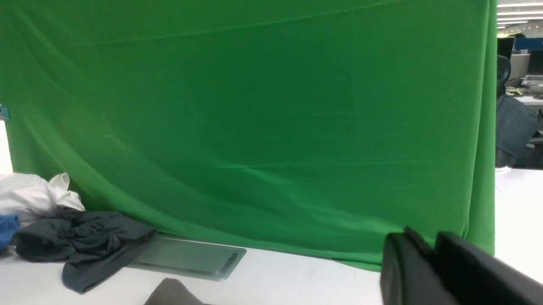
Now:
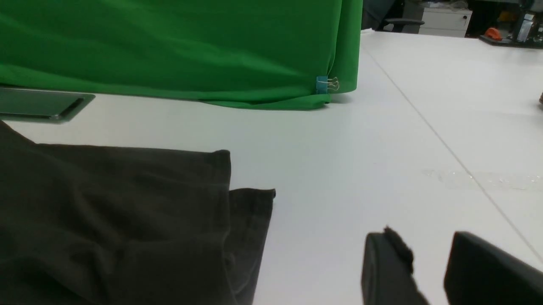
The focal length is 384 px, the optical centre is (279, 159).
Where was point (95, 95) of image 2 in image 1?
[246, 249]
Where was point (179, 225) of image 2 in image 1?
out of view
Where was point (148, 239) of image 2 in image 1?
out of view
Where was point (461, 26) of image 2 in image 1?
out of view
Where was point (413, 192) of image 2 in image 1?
out of view
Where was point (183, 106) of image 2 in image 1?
[319, 266]
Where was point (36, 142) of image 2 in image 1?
[203, 302]
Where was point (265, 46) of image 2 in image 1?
[396, 214]
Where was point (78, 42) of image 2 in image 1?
[238, 206]
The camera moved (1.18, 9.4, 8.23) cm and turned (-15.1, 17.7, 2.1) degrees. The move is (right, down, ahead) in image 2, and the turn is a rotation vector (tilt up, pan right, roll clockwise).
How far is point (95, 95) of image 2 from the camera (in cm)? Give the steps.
Match in image 1: (246, 249)
Lens distortion: small
Corrected for the turn = (246, 249) rotated by (15.1, -17.7, -2.1) degrees = (123, 152)
Disparity in y = 152 - 95 = 57 px
Pixels from centre = 152 - 159 = -7 px
Depth = (focal length * move down - pixels from centre * move ahead) / disparity = (384 * 9.4 - (-7) * 8.23) / 57 = (3609.6 - (-57.61)) / 57 = 3667.21 / 57 = 64.3 cm
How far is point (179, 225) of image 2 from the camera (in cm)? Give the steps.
Match in image 1: out of view, so can't triangulate
Depth: about 35.5 cm
